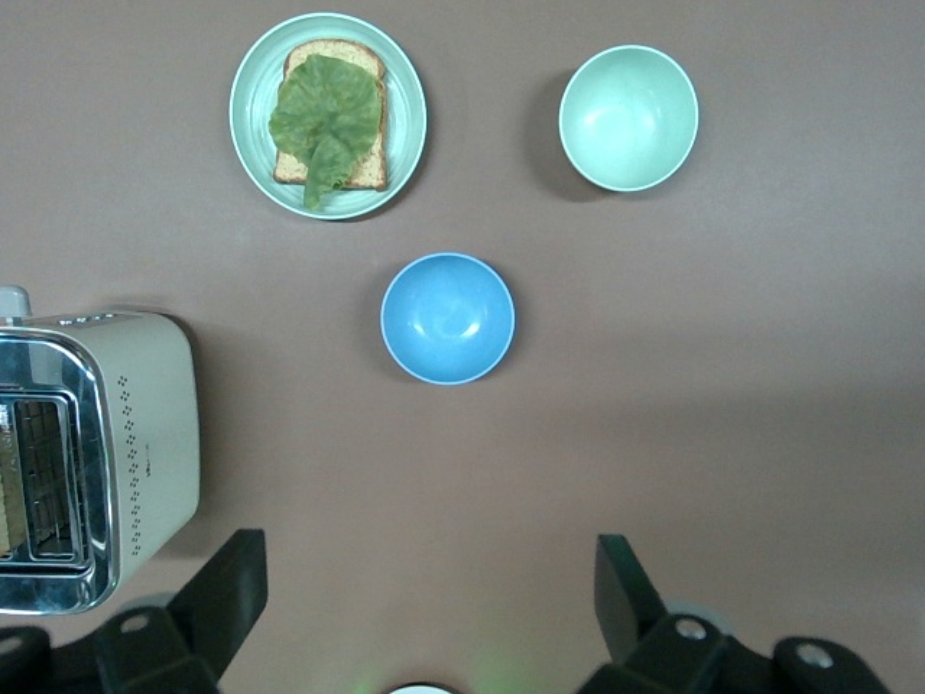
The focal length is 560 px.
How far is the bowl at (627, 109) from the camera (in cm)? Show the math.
Physical size ≈ 13.5 cm
Opposite edges: (628, 45), (628, 191)
Size in the image = 191 − 45 = 146 px
Distance = focal length × physical size / size in the image = 560 × 13.5 / 146 = 51.8 cm
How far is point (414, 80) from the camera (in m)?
0.560
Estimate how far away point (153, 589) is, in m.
0.671
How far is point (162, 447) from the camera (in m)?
0.541
